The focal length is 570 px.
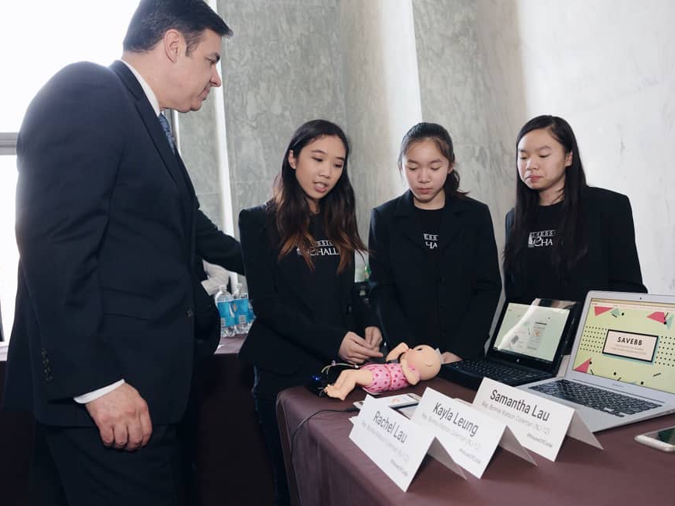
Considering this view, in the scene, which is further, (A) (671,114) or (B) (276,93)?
(B) (276,93)

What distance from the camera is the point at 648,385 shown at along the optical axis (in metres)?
1.00

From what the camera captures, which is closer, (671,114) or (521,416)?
(521,416)

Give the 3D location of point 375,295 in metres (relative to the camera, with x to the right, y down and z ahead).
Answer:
(0.12, 0.13, 1.78)

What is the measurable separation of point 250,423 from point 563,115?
1.87m

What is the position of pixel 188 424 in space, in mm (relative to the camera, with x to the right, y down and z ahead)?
(-379, 438, 1448)

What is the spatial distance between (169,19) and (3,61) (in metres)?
3.79

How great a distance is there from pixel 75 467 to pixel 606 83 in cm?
217

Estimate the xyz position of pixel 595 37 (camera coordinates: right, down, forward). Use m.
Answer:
(1.02, -0.85, 2.21)

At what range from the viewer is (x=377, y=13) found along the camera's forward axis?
344cm

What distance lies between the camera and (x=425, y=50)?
2.92m

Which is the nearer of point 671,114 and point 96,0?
point 671,114

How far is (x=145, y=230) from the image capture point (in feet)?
3.40

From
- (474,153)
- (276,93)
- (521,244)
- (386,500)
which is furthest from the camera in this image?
(276,93)

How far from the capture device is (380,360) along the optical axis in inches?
59.5

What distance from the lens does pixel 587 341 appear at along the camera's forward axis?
115 centimetres

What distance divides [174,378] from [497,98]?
7.71 feet

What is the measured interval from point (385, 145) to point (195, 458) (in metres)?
2.09

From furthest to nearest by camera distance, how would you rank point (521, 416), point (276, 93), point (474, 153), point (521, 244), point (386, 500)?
1. point (276, 93)
2. point (474, 153)
3. point (521, 244)
4. point (521, 416)
5. point (386, 500)

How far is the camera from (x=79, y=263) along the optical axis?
914mm

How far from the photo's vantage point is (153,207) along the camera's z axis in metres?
1.05

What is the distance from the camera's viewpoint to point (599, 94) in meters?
2.21

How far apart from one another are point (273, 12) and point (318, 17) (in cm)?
34
